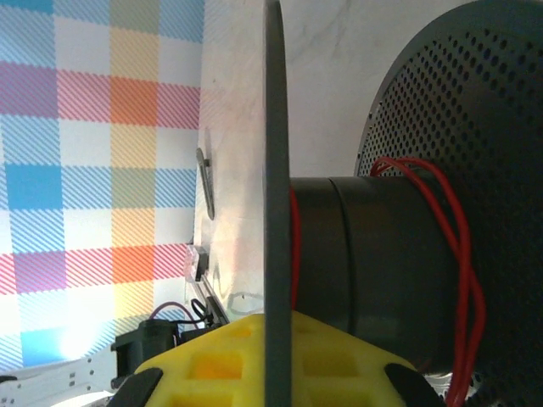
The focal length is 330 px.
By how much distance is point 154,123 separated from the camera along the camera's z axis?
2.248 ft

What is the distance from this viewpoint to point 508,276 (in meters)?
0.096

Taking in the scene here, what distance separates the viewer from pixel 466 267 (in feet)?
0.346

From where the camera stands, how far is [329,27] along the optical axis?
0.264 m

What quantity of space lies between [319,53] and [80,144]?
54.3 cm

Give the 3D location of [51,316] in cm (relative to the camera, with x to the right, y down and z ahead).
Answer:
(-45.7, 23.7, 69.8)

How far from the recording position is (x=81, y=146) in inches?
25.21

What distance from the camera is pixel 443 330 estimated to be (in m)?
0.110

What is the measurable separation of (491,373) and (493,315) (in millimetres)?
18

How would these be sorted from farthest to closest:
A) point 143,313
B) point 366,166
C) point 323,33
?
point 143,313, point 323,33, point 366,166

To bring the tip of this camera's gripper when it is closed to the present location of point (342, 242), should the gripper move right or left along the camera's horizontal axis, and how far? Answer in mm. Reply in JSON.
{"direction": "right", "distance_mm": 24}

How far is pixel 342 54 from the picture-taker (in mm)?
250

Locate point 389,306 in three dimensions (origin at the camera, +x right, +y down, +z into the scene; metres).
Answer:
(0.040, 0.033, 0.108)

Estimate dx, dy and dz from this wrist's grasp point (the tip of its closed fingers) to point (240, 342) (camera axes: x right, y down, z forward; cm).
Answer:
(-0.7, -0.5, -2.0)

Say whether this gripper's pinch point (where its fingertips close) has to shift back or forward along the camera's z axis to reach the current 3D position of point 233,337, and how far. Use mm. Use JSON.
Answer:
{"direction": "back", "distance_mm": 18}

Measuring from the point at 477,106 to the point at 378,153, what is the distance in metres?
0.070

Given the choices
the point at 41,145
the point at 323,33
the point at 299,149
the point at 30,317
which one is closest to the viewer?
the point at 323,33

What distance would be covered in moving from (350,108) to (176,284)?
677 millimetres

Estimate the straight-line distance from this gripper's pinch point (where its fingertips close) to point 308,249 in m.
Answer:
0.029

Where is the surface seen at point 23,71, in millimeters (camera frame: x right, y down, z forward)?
(-426, -232, 576)

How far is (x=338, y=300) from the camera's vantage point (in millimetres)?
107

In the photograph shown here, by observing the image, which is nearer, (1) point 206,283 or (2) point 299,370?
(2) point 299,370

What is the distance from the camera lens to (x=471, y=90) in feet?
0.360

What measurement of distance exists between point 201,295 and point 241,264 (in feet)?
0.771

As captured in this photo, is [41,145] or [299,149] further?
[41,145]

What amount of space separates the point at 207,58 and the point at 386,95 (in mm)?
503

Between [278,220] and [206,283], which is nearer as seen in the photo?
[278,220]
